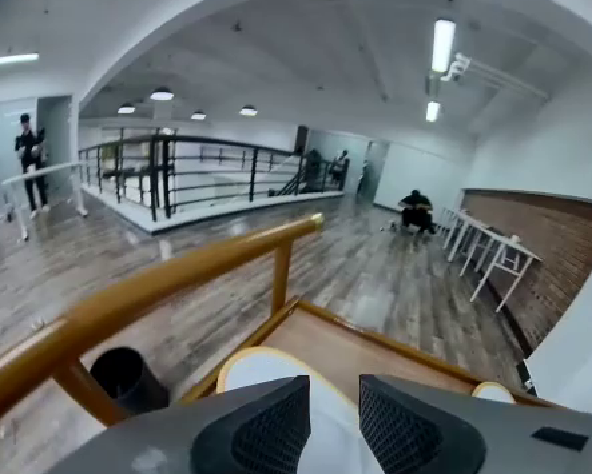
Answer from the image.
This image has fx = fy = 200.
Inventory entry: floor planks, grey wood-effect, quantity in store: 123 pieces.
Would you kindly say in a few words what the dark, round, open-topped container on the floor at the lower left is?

A waste bin

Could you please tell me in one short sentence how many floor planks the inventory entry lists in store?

The entry lists 123 pieces in store.

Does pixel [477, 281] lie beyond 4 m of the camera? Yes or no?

no

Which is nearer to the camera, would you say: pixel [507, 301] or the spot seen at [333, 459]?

the spot seen at [333, 459]

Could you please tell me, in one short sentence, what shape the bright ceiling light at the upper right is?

It is a long, narrow rectangle.

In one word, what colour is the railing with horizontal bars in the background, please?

Black

